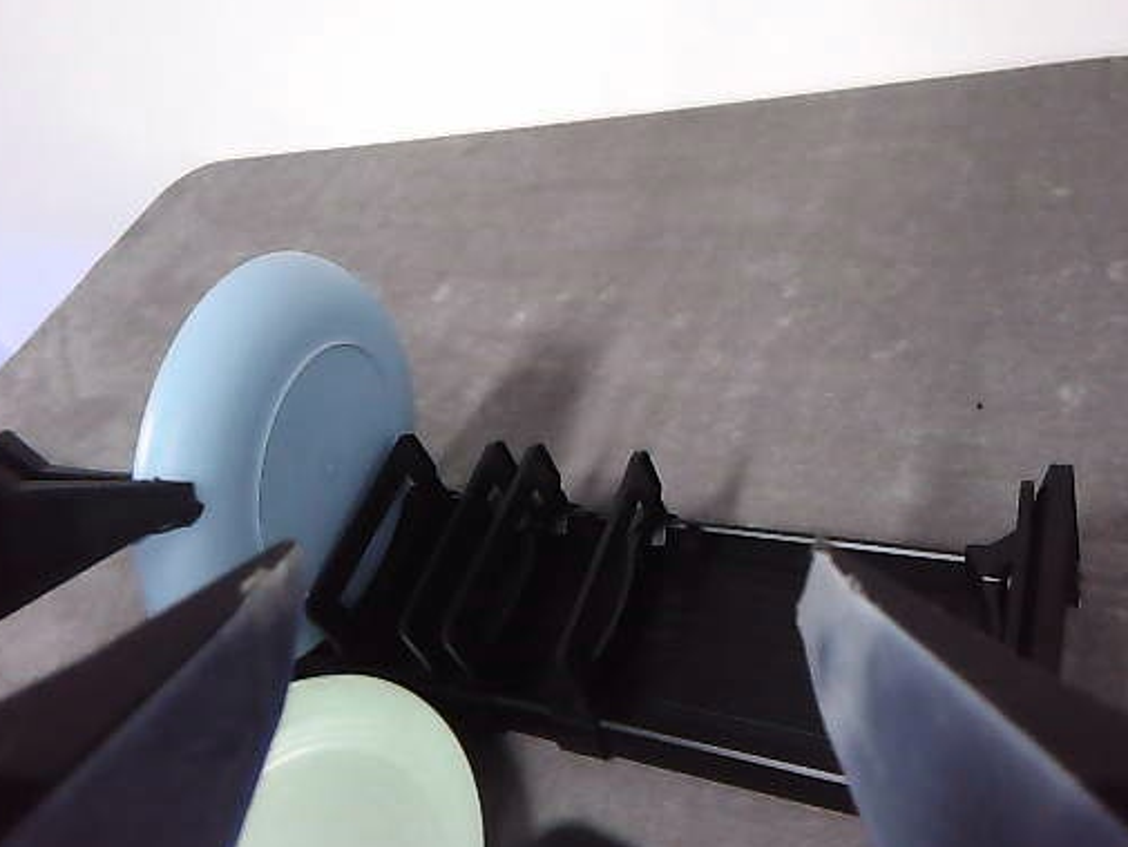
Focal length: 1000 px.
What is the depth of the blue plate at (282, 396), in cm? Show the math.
Physical size ~ 16.0 cm
Opposite edges: (148, 607), (358, 282)
Size in pixels = sqrt((358 - 148)**2 + (607 - 282)**2) = 387 px
Depth = focal length * physical size / size in pixels = 1000 * 16.0 / 387 = 41.3 cm
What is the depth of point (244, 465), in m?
0.398
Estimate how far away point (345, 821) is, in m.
0.460
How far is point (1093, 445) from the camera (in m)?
0.453
